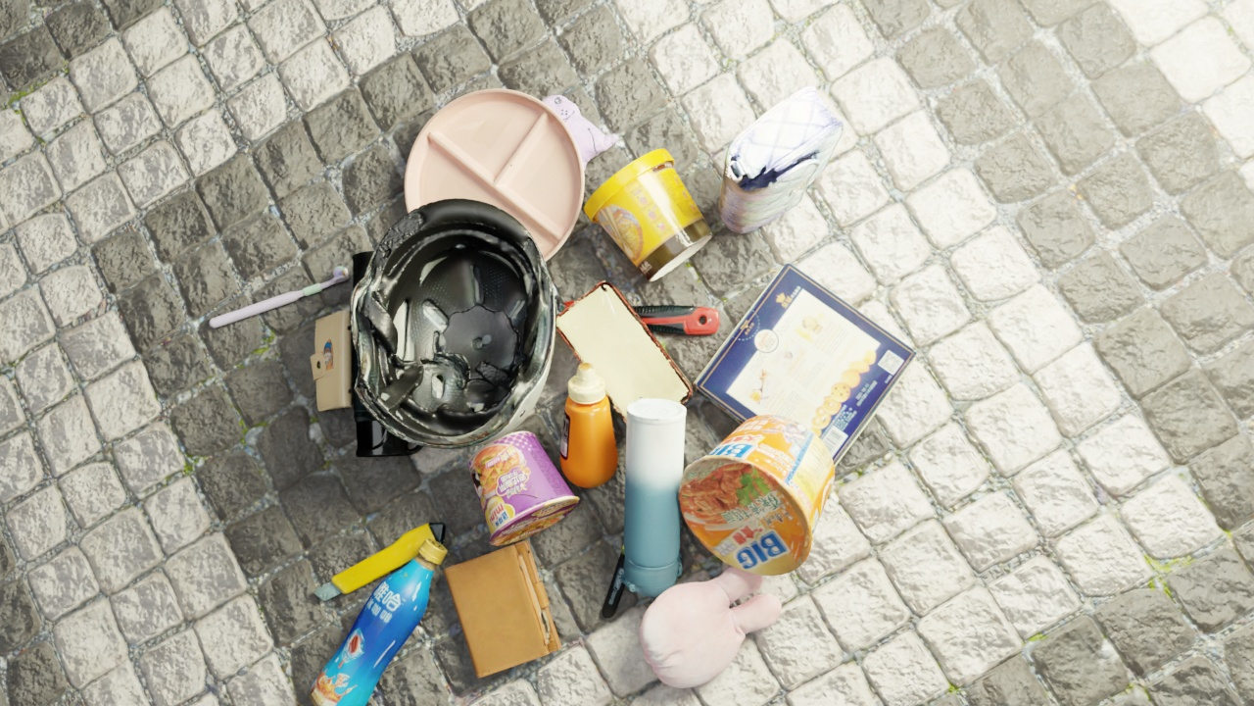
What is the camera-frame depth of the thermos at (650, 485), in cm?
98.4
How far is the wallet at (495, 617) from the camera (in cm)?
103.8
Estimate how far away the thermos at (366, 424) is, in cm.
108.5
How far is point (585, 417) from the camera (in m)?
0.973
